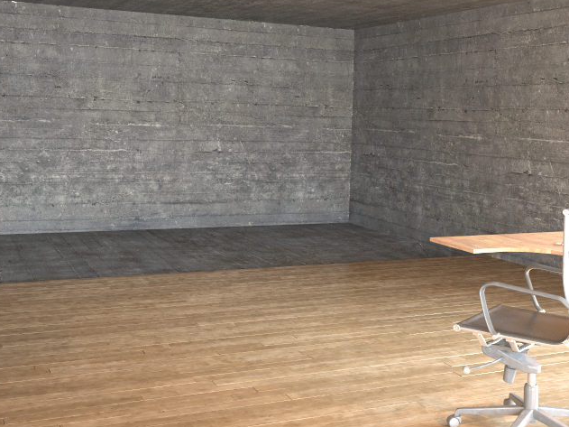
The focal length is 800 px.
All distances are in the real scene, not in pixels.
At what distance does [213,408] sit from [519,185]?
15.3 ft

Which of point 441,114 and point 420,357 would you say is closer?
point 420,357

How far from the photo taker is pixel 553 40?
7.00 m

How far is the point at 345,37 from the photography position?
10467 millimetres

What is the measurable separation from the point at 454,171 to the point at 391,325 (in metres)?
3.58

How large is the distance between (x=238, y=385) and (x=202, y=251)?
14.1ft

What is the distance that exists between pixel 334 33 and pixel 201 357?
6.69 meters

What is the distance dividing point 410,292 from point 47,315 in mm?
2669

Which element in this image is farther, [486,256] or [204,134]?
[204,134]

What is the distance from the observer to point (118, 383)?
13.6 feet

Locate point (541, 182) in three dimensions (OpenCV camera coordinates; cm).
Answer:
(236, -28, 727)

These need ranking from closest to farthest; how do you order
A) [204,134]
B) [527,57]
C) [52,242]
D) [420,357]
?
[420,357] → [527,57] → [52,242] → [204,134]

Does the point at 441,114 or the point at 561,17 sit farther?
the point at 441,114

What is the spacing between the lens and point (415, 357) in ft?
15.3

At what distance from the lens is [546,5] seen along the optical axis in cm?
706

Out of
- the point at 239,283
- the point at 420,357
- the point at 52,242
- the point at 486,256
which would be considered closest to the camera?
the point at 420,357

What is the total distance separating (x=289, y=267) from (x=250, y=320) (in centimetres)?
183

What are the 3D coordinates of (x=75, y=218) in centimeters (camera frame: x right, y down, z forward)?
(-241, 4, 942)

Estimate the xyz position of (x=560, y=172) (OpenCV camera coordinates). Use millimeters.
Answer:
(2461, -354, 7035)

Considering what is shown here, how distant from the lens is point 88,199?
9.45 metres

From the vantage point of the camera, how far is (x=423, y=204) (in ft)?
29.9

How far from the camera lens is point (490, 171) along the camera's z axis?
796 cm

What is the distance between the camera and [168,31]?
31.3 ft
